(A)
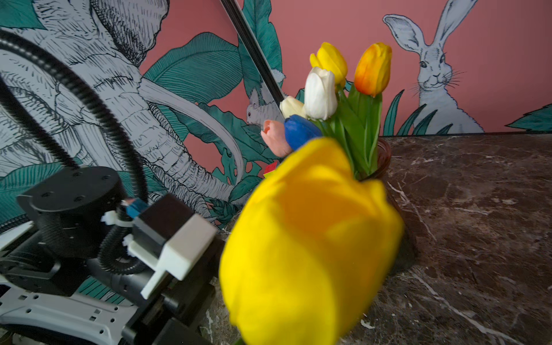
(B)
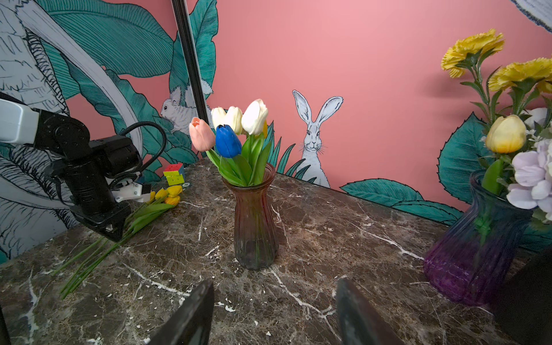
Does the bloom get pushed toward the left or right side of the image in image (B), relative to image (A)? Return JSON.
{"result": "left"}
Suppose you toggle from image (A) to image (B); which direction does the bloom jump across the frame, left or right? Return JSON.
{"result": "left"}
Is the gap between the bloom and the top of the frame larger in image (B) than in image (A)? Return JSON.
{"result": "yes"}
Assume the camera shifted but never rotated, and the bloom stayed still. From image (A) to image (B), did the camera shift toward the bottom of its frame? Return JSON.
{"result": "no"}
